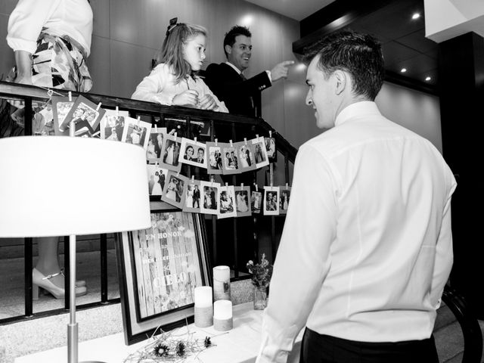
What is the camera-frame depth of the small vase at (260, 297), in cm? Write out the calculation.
Edges: (260, 287), (260, 310)
Actual size across the view ~ 11.6 cm
Size in the image = 310 - 287 = 23 px
Focal length ~ 360 px
Depth = focal length * actual size / size in the image = 360 * 11.6 / 23 = 181.6 cm
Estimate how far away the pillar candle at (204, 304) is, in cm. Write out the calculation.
Edges: (203, 286), (203, 327)
Actual size across the view ~ 17.6 cm
Size in the image = 327 - 286 = 41 px
Depth = focal length * actual size / size in the image = 360 * 17.6 / 41 = 154.5 cm
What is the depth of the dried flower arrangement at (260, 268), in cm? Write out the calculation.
Edges: (263, 253), (263, 288)
Actual size across the view ~ 18.0 cm
Size in the image = 288 - 253 = 35 px
Depth = focal length * actual size / size in the image = 360 * 18.0 / 35 = 185.1 cm
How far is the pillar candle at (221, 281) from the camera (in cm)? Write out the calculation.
Edges: (221, 265), (222, 300)
Actual size across the view ~ 15.8 cm
Size in the image = sqrt((222 - 221)**2 + (300 - 265)**2) = 35 px
Depth = focal length * actual size / size in the image = 360 * 15.8 / 35 = 162.5 cm
